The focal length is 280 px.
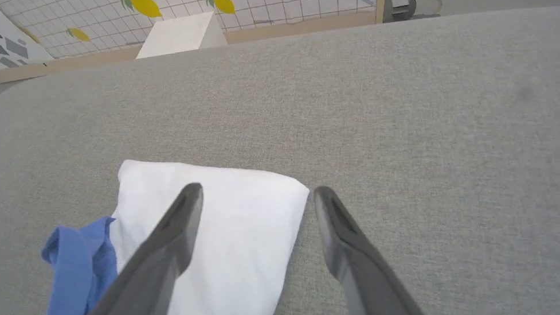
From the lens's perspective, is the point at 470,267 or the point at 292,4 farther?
the point at 292,4

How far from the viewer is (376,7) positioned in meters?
0.780

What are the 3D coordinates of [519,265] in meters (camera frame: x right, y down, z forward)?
(0.139, 0.063, 0.172)

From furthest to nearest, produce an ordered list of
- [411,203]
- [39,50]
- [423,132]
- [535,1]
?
[39,50], [535,1], [423,132], [411,203]

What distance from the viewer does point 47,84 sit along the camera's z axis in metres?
0.446

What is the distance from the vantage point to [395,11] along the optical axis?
31.12 inches

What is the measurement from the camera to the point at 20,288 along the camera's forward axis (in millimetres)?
236

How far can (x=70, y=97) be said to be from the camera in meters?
0.393

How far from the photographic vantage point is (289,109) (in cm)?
27.2

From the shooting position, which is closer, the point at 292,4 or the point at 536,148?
the point at 536,148

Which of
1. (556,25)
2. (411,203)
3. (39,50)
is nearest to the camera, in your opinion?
(411,203)

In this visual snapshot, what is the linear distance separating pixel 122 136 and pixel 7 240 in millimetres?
172

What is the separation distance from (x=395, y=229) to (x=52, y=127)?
43.8cm

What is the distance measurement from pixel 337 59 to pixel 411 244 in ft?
0.638

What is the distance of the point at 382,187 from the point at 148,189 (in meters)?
0.175

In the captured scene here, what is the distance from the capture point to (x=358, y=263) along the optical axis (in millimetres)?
76

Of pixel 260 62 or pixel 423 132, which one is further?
pixel 260 62

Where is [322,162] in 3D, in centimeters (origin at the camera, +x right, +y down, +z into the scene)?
(3.4, 0.4, 23.2)

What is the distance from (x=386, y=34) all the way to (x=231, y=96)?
0.176 m

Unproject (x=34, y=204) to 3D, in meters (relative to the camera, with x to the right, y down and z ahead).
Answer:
(-0.282, 0.054, 0.287)

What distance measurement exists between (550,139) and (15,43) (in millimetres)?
1597

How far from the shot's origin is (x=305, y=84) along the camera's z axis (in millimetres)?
288

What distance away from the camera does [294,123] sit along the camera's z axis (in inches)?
10.25
